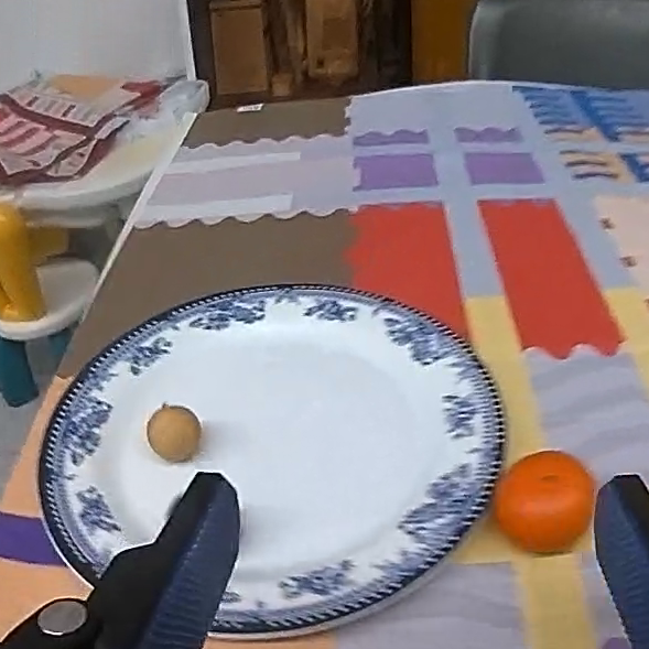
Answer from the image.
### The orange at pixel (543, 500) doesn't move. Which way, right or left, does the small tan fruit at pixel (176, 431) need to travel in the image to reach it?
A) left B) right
B) right

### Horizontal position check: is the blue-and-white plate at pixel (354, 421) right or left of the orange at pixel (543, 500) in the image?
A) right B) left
B) left

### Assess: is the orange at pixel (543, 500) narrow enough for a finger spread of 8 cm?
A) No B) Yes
B) Yes

